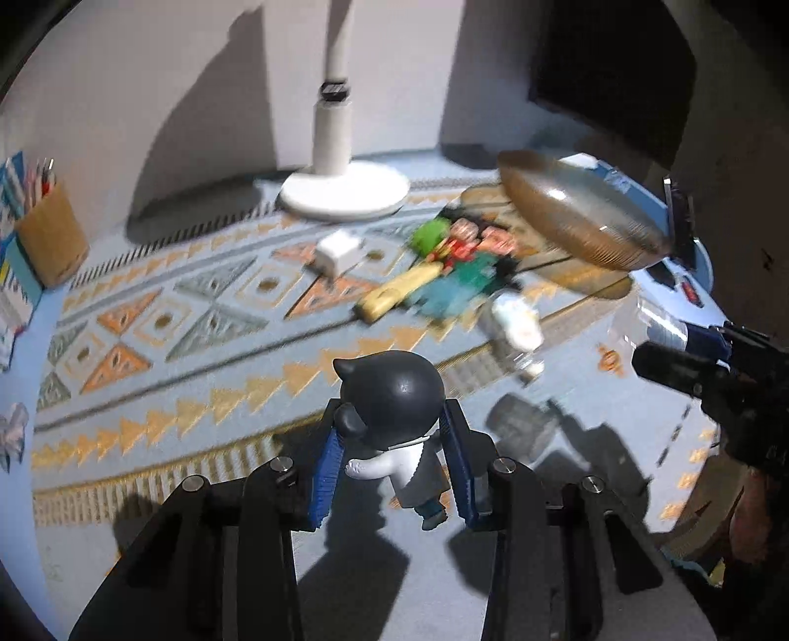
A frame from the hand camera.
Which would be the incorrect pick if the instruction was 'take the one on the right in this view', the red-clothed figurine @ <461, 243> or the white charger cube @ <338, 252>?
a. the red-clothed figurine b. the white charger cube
b.
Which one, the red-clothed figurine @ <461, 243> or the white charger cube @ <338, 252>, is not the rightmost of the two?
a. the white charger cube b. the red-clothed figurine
a.
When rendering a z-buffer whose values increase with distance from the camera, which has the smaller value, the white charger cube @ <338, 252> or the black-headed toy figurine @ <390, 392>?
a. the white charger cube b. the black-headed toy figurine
b.
